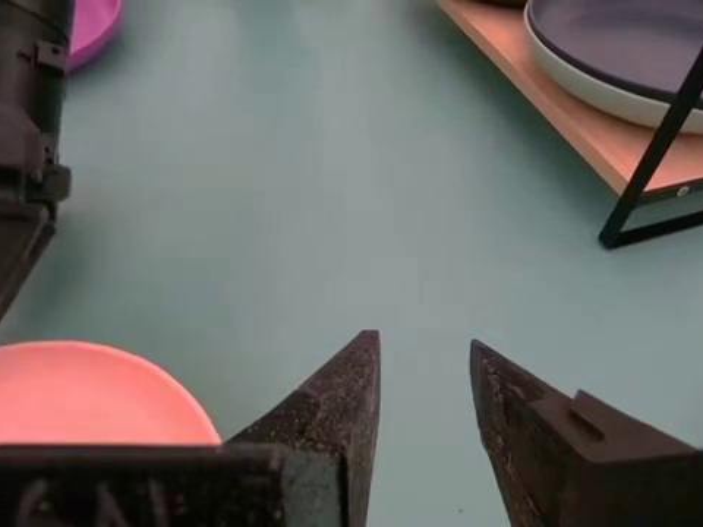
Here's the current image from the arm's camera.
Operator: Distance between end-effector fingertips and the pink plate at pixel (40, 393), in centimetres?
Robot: 19.8 centimetres.
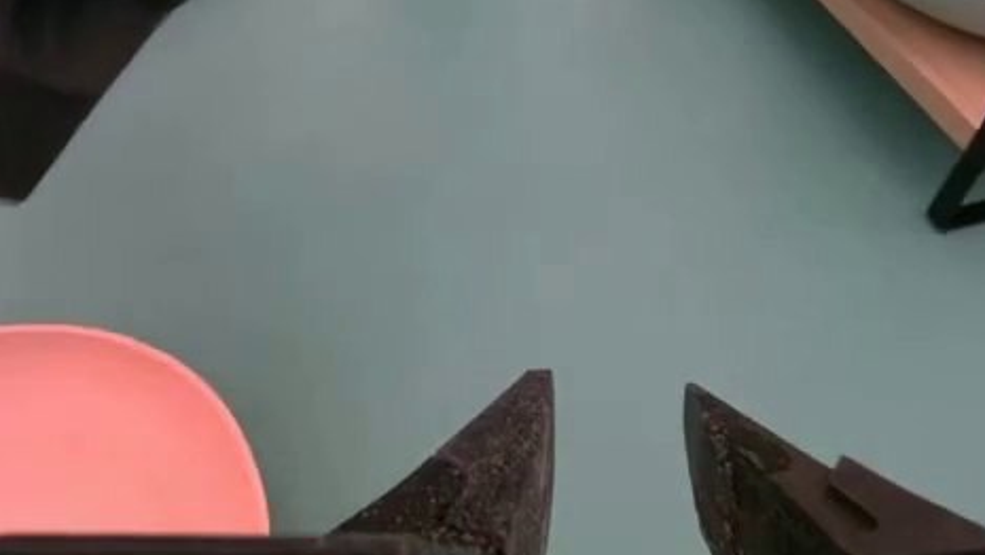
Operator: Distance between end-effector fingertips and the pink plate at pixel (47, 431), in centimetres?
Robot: 21.1 centimetres.
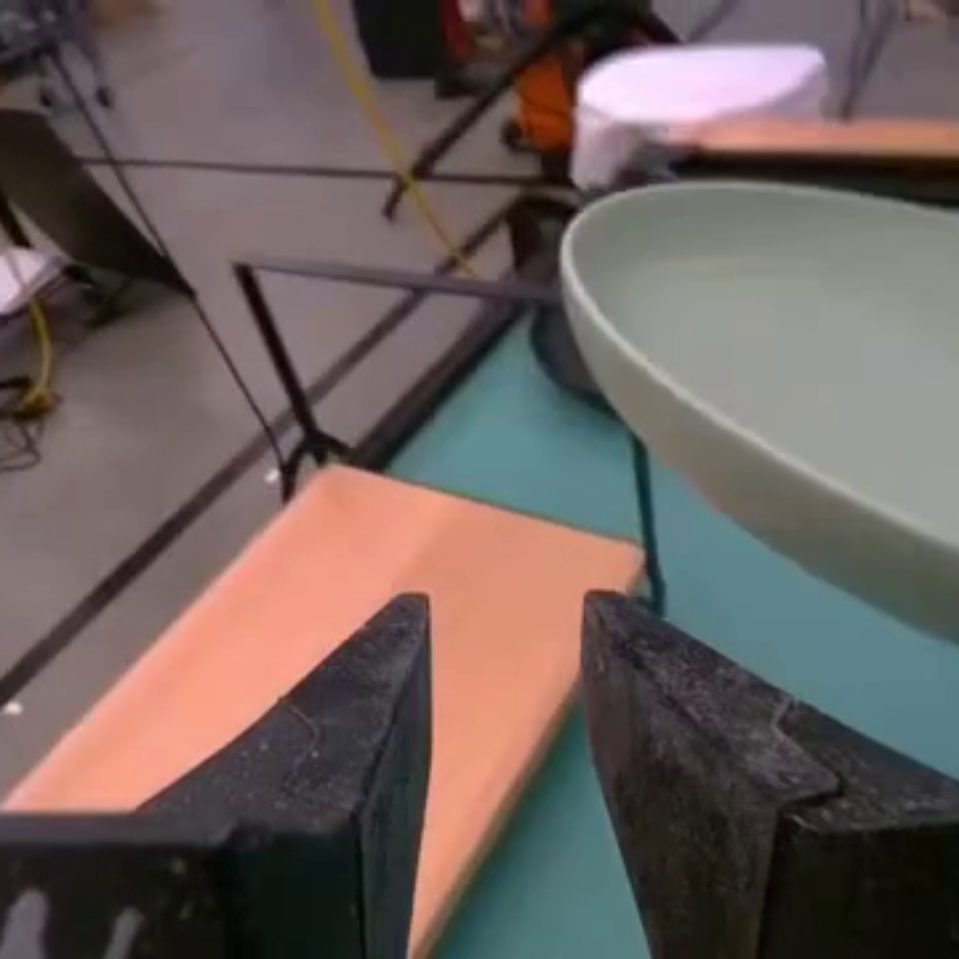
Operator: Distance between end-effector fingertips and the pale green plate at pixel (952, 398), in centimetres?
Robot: 15.7 centimetres.
